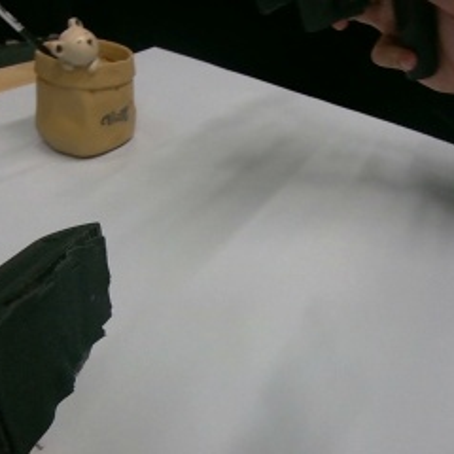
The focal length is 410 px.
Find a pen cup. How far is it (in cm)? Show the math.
Position in the image: (84, 97)
Opposite edges: (36, 100), (132, 97)
Apparent span = sqrt((132 - 36)^2 + (100 - 97)^2) = 96 px
Real span: about 7.5 cm
Depth = focal length * real span / apparent span = 410 * 7.5 / 96 = 32.0 cm
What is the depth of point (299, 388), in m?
0.218
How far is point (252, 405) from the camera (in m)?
0.206
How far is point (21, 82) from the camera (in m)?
0.489
